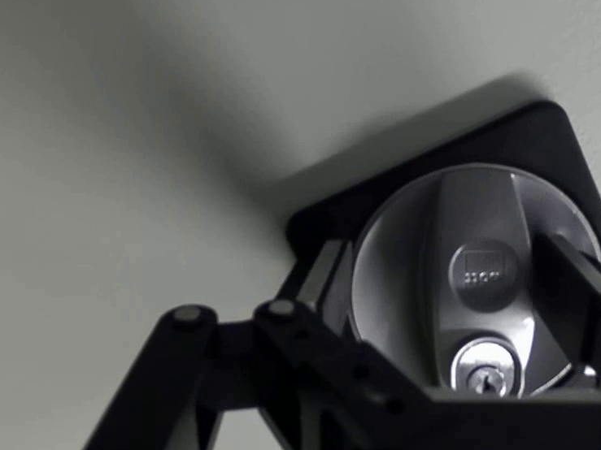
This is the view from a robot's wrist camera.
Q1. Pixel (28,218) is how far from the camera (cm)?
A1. 16.8 cm

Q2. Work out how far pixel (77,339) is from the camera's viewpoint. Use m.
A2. 0.175 m

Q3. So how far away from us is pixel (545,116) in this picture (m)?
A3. 0.150 m

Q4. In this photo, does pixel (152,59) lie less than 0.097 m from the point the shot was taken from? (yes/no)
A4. no

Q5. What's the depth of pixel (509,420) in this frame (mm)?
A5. 83 mm

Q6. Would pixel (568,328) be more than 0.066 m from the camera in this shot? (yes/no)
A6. yes

